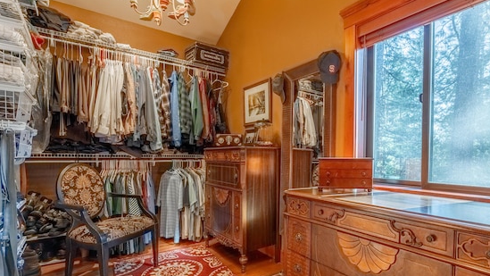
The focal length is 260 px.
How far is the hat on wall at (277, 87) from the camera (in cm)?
243.9
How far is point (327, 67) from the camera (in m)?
1.970
